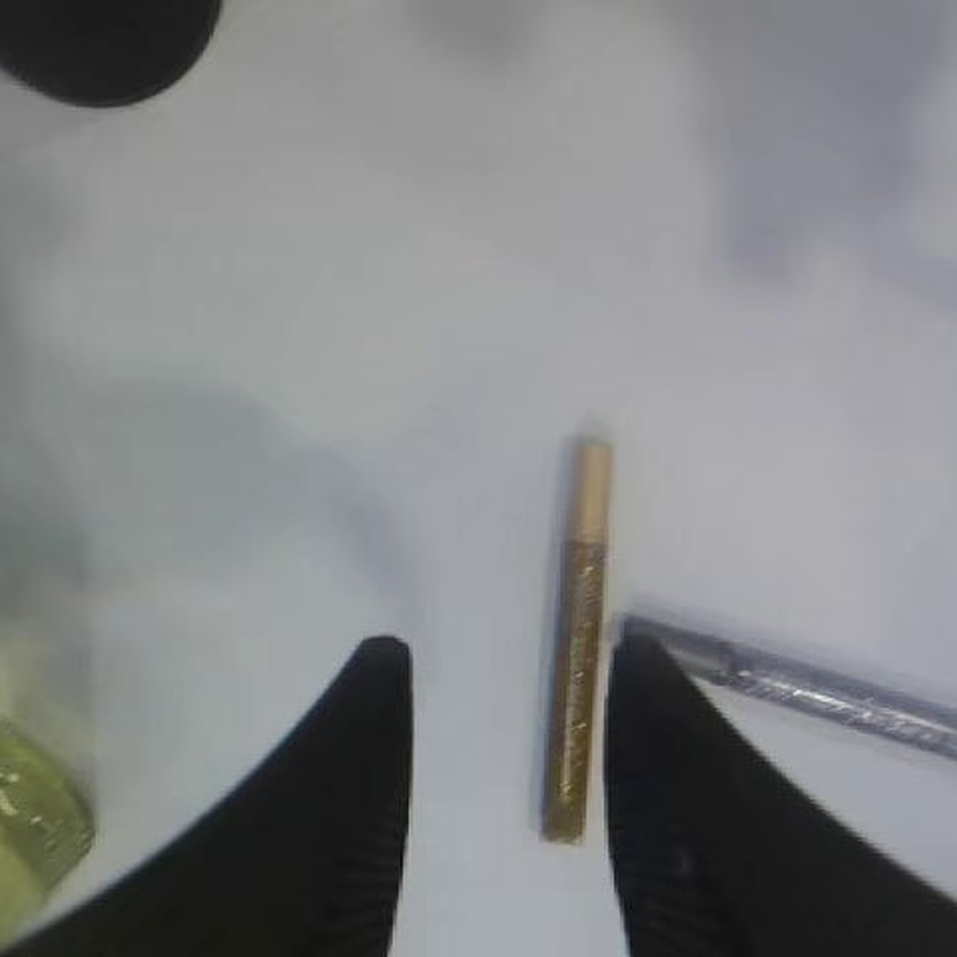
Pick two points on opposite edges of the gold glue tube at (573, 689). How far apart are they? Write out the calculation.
Real size ~ 12.8 cm
Endpoints: (562, 842), (593, 439)
Size in the image = sqrt((593 - 562)**2 + (842 - 439)**2) = 404 px
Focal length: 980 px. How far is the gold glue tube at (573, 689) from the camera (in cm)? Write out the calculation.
Distance = focal length * real size / size in the image = 980 * 12.8 / 404 = 31.0 cm
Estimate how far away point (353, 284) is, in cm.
31.0
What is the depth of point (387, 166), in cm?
30.8
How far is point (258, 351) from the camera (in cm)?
31.2
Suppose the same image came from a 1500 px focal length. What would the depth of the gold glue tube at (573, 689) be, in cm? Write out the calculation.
Distance = focal length * real size / size in the image = 1500 * 12.8 / 404 = 47.5 cm
